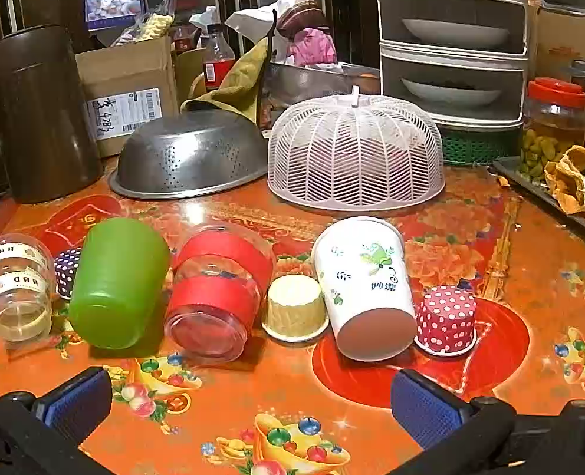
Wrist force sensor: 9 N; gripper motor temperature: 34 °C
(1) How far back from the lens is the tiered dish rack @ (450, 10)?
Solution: about 53.2 cm
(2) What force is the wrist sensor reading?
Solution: 9 N
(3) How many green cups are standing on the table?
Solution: One
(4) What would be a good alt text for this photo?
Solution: A row of upside-down cups stands on a fruit-patterned orange tablecloth in front of a robot gripper.
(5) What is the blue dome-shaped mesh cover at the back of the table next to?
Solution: The mesh cover is white, not blue; it's next to a metal bowl.
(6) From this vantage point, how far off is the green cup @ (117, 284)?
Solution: about 28.1 cm
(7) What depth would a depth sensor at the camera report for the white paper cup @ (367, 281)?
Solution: about 26.7 cm
